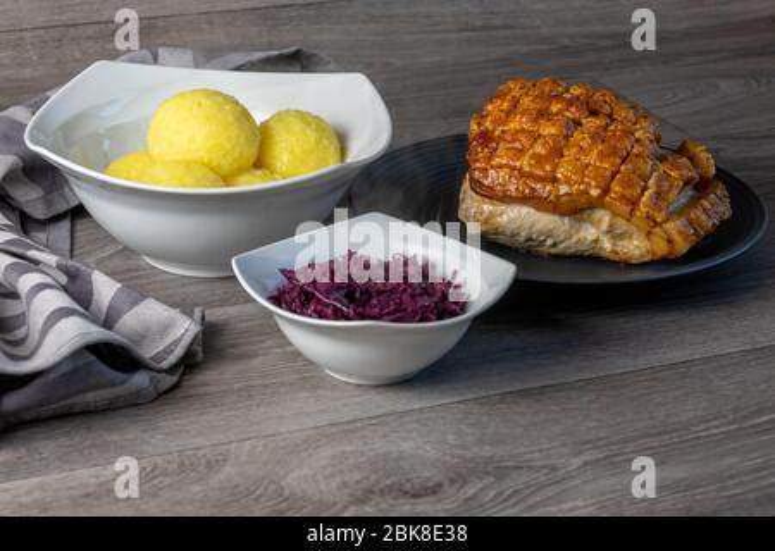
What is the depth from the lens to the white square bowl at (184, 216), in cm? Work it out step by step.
Opposite edges: (22, 136), (385, 152)
True size across the line of sight ~ 23.3 cm
Size in the image = sqrt((385 - 22)**2 + (152 - 136)**2) = 363 px
Focal length ~ 1870 px
Distance from the camera = focal length * true size / size in the image = 1870 * 23.3 / 363 = 120.0 cm
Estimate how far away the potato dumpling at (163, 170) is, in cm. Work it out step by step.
Opposite edges: (109, 163), (224, 184)
True size across the line of sight ~ 7.2 cm
Size in the image = sqrt((224 - 109)**2 + (184 - 163)**2) = 117 px
Distance from the camera = focal length * true size / size in the image = 1870 * 7.2 / 117 = 115.1 cm
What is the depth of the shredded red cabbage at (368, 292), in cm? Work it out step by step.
Opposite edges: (269, 299), (466, 301)
True size across the line of sight ~ 11.3 cm
Size in the image = sqrt((466 - 269)**2 + (301 - 299)**2) = 197 px
Distance from the camera = focal length * true size / size in the image = 1870 * 11.3 / 197 = 107.3 cm
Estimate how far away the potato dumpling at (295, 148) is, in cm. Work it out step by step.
Opposite edges: (259, 147), (342, 147)
True size across the line of sight ~ 5.3 cm
Size in the image = 342 - 259 = 83 px
Distance from the camera = focal length * true size / size in the image = 1870 * 5.3 / 83 = 119.4 cm
